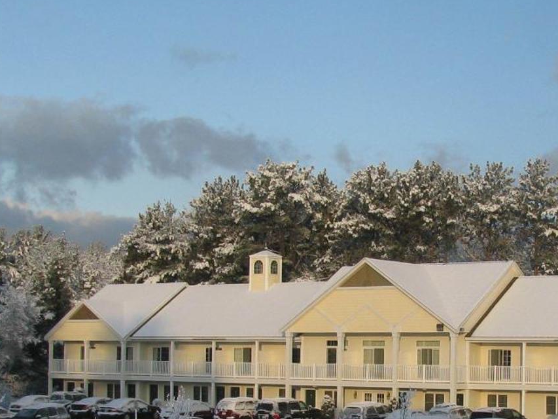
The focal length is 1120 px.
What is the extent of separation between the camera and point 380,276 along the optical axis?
59359mm

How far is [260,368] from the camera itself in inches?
2460

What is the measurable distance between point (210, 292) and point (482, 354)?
2099cm

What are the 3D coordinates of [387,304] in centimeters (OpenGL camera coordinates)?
(575, -501, -5905)

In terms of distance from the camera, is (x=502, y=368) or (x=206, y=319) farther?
(x=206, y=319)

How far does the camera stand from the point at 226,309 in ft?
224

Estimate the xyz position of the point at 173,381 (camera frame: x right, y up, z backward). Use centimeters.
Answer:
(-612, -994, -6501)

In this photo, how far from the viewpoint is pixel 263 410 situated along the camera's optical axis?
53.0 m

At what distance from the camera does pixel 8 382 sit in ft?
250

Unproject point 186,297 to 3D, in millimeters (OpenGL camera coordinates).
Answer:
(-5809, -5600, -71582)

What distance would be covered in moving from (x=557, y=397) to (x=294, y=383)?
14744mm

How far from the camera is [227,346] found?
6554cm

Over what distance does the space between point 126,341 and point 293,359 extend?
1077 cm

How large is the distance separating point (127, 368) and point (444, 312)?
66.7 feet

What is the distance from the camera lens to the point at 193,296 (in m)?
71.5

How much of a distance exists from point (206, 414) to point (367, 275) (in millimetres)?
11818

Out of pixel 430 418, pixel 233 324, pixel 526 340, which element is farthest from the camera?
pixel 233 324

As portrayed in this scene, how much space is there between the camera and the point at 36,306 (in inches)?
3156

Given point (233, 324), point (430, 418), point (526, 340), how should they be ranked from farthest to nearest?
point (233, 324), point (526, 340), point (430, 418)

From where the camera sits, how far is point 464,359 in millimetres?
56938

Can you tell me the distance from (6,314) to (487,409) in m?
41.0

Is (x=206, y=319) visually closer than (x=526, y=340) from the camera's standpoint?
No

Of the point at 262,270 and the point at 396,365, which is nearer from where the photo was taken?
the point at 396,365
